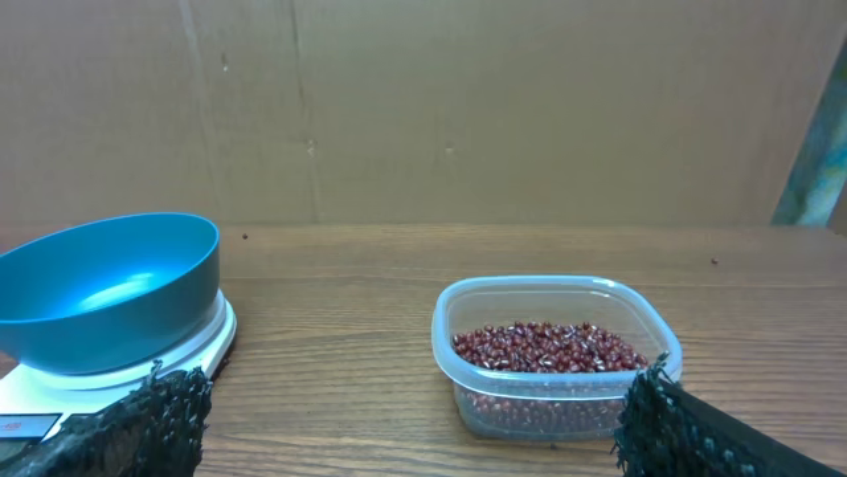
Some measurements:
- Would a gripper nudging the white scale @ (43,396) straight to the image's vertical midline push it left or right?
- right
- If the blue bowl @ (110,284) were slid straight up to the top edge of the photo, would it still be in the left half?
- yes
